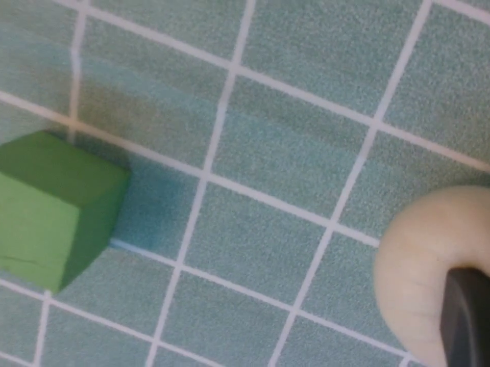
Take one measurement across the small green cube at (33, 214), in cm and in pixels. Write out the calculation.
True span ≈ 4.7 cm
Edges: (8, 272), (65, 142)
Span in pixels = sqrt((65 - 8)^2 + (272 - 142)^2) = 142 px
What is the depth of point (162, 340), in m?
0.197
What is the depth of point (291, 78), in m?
0.149
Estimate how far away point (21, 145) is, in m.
0.152
